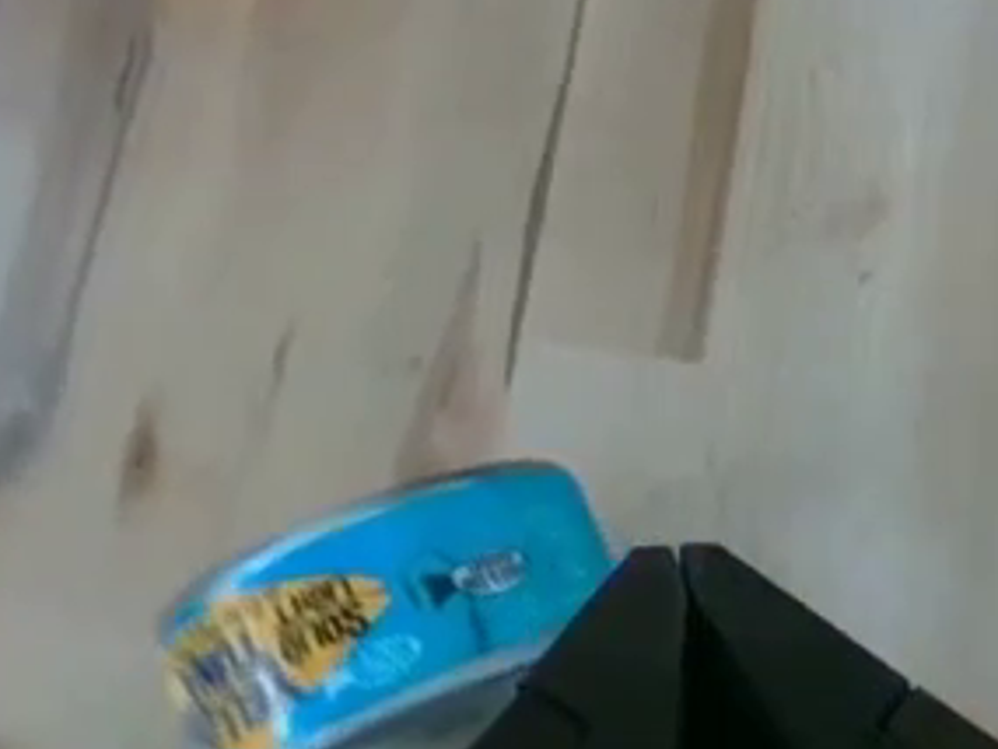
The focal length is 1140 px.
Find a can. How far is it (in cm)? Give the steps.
Position in the image: (365, 635)
Endpoints: (183, 712), (589, 513)
Size in pixels = √((589 - 183)² + (712 - 513)²) = 452 px
Actual size ≈ 7.4 cm
Depth = focal length · actual size / size in pixels = 1140 · 7.4 / 452 = 18.7 cm
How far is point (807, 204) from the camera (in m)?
0.273
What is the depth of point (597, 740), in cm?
6.7
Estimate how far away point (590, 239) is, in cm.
27.5
